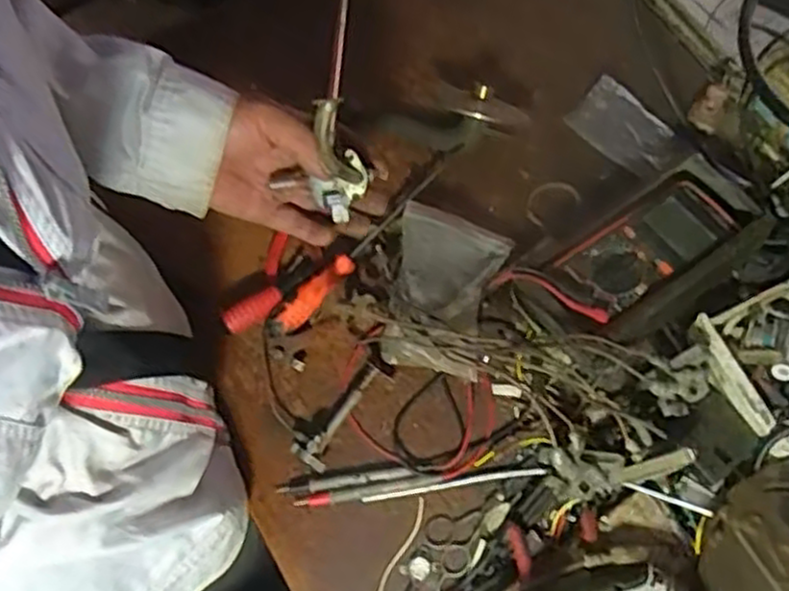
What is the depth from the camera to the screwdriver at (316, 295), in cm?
68.9
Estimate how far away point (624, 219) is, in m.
0.641
